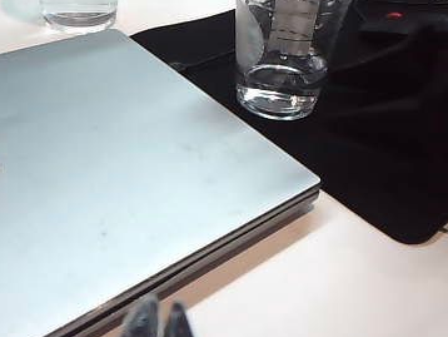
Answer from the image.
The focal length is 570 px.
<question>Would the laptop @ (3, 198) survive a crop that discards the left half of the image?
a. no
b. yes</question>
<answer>a.</answer>
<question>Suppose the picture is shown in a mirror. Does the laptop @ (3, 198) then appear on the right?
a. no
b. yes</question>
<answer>b.</answer>
